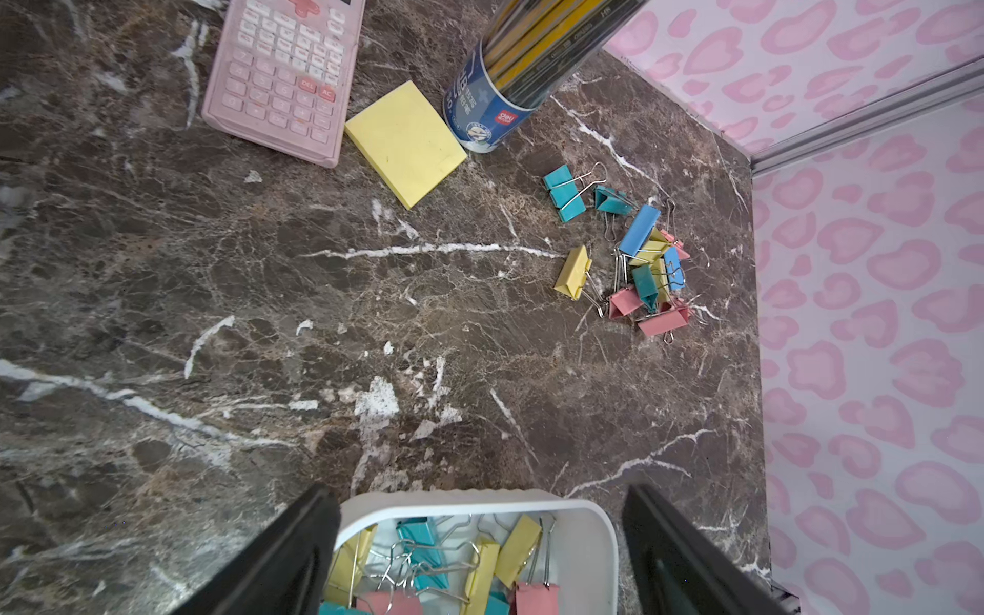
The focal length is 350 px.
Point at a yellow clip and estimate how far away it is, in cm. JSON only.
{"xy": [572, 278], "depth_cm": 35.7}
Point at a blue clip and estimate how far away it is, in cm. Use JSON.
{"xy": [643, 223], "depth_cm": 37.0}
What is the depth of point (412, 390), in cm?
27.8
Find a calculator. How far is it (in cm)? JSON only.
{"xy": [285, 56], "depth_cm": 24.0}
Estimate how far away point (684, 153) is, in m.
0.527
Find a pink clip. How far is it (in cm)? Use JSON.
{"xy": [623, 302], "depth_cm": 39.7}
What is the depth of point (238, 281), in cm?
22.7
